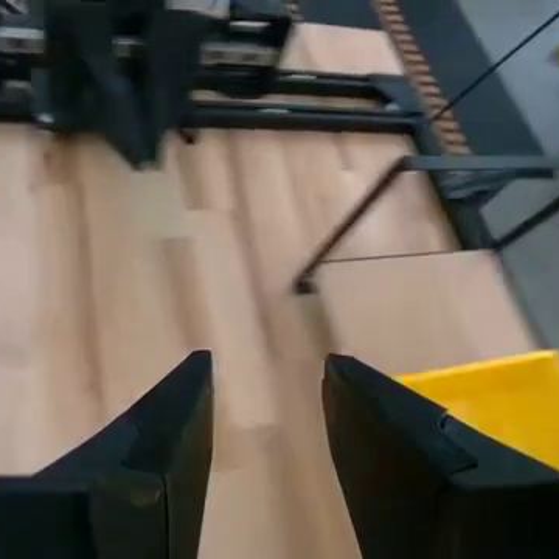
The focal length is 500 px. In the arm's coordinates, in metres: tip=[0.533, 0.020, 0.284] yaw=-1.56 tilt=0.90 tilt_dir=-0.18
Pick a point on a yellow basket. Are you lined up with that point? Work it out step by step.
Yellow basket: at (510, 407)
Where the gripper would land if it went straight down: (142, 506)
Gap right in the picture: about 0.268 m
Gap up in the picture: about 0.070 m
Picture right, in the arm's axes = (cos(yaw), sin(yaw)) = (cos(-1.56), sin(-1.56)) = (0.011, -1.000)
Picture up, in the arm's axes = (-sin(yaw), cos(yaw)) = (1.000, 0.011)
Move = gap right * picture right + gap up * picture up = 0.268 * (0.011, -1.000) + 0.070 * (1.000, 0.011) = (0.073, -0.267) m
Goal = tip + move = (0.533, 0.020) + (0.073, -0.267) = (0.606, -0.247) m
Length of the move = sqrt(0.073^2 + (-0.267)^2) = 0.277 m
Lined up (within 0.02 m)? 0.277 >= 0.02, so no
